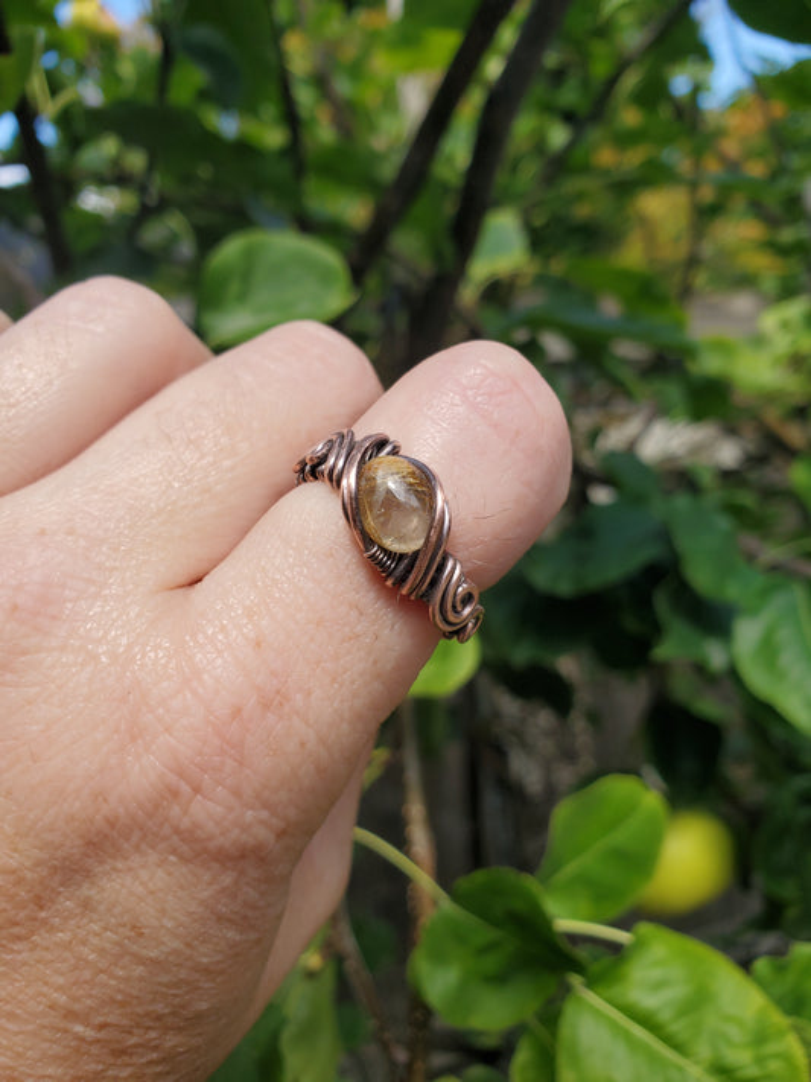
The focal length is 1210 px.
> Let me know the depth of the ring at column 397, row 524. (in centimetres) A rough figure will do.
Approx. 10 cm.
